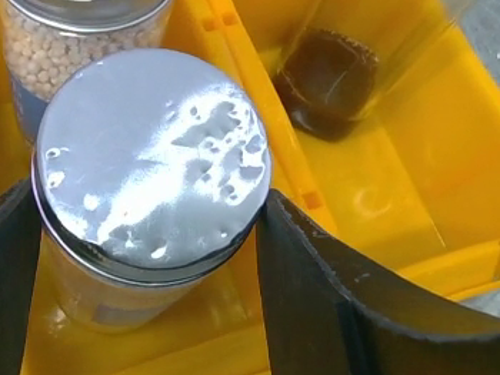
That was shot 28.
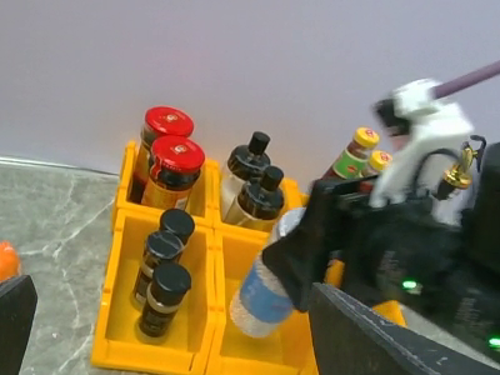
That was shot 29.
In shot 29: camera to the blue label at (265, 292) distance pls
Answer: Maybe 18 in.
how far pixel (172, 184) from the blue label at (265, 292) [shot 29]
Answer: About 8 in, straight-line.
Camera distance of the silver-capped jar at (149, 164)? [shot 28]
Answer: About 5 in.
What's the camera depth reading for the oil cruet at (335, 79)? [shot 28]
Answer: Its depth is about 11 in.
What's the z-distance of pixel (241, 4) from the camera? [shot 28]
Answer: It's 11 in away.
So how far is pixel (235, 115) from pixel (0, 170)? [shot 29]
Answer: ~14 in
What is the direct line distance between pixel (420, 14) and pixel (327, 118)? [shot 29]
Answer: Around 7 in.
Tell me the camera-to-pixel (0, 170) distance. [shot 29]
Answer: Approximately 26 in.
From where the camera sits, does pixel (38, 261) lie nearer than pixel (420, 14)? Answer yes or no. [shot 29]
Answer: Yes
